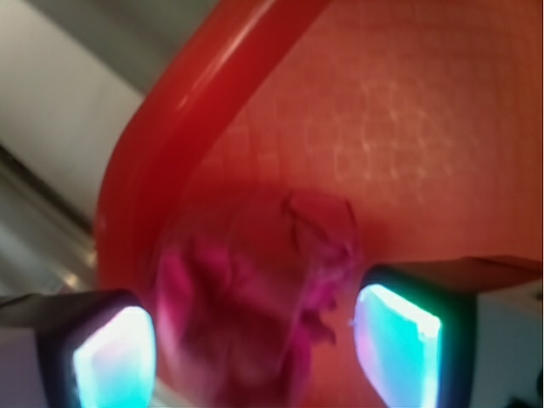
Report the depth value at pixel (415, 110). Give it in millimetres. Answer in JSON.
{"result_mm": 88}
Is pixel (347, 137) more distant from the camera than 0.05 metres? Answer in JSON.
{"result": true}
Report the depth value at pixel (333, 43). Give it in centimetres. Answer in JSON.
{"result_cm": 8.4}
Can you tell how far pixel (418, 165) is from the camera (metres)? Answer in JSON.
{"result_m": 0.091}
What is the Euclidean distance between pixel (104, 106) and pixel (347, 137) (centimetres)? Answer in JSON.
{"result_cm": 7.7}
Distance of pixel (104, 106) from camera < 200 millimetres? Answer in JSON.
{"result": true}
